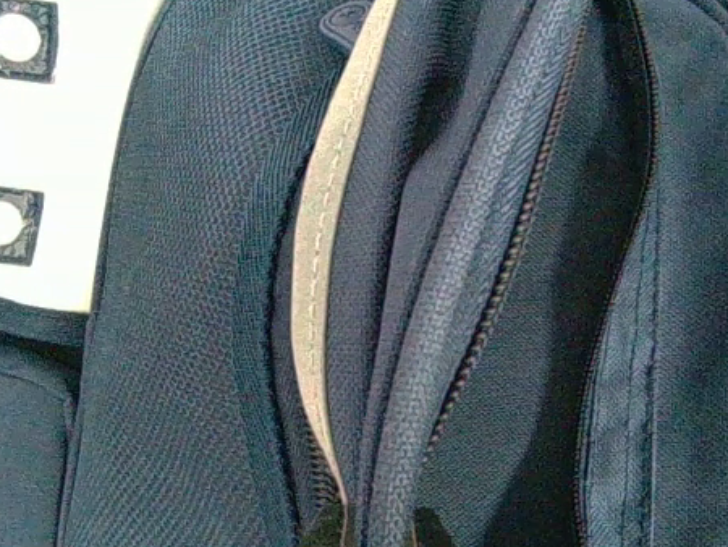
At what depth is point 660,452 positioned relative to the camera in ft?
0.50

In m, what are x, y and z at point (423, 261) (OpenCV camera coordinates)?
(0.008, -0.002, 0.087)

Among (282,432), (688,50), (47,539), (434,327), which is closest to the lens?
(434,327)

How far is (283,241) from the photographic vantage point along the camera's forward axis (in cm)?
14.9

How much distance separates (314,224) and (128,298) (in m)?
0.09

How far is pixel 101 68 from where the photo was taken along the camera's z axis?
0.690 feet

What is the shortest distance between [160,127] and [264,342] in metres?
0.07

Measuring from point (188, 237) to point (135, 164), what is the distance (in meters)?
0.04

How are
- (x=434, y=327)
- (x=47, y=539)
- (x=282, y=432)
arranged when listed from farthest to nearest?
(x=47, y=539) → (x=282, y=432) → (x=434, y=327)

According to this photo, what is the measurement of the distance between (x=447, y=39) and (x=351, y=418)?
0.06 m

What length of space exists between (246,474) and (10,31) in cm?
16.1

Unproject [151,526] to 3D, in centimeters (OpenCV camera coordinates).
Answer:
(-5.5, 6.5, 15.8)

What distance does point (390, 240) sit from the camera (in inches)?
3.93

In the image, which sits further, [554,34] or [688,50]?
[688,50]

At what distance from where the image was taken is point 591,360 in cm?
15.8

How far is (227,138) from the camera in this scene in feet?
0.54

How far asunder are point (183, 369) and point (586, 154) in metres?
0.12

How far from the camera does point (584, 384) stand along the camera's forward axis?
0.521 feet

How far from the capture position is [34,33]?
207mm

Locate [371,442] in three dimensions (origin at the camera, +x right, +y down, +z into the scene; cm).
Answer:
(0.1, 2.3, 8.4)

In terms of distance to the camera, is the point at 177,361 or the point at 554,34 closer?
the point at 554,34

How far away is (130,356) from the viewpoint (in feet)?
0.57

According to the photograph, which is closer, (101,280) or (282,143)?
(282,143)
